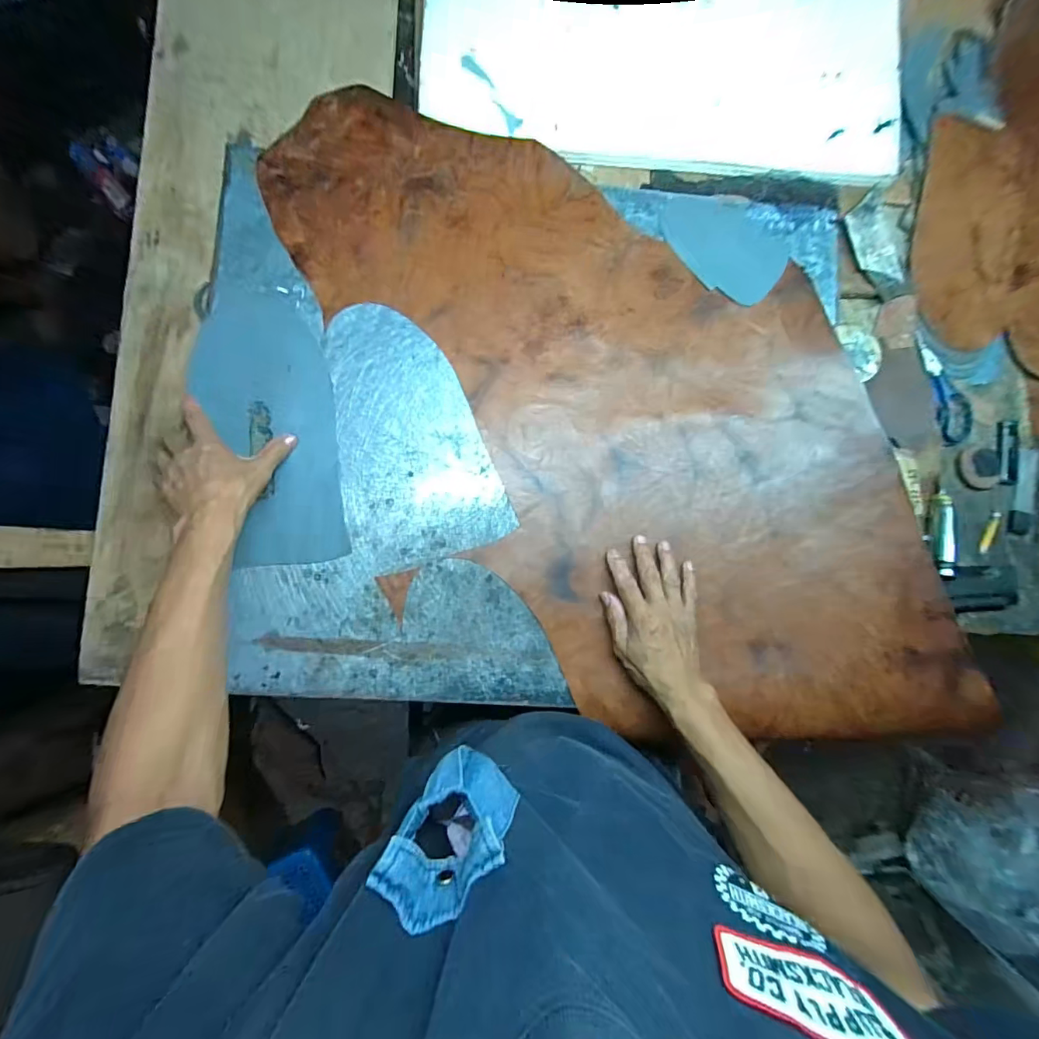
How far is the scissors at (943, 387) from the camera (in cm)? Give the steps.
Edges: (923, 331), (953, 447)
Actual size across the view ≈ 15.5 cm
Size in the image = √((953 − 923)² + (447 − 331)²) = 120 px
Focal length ≈ 470 px
Depth = focal length × actual size ÷ size in the image = 470 × 15.5 ÷ 120 = 60.7 cm
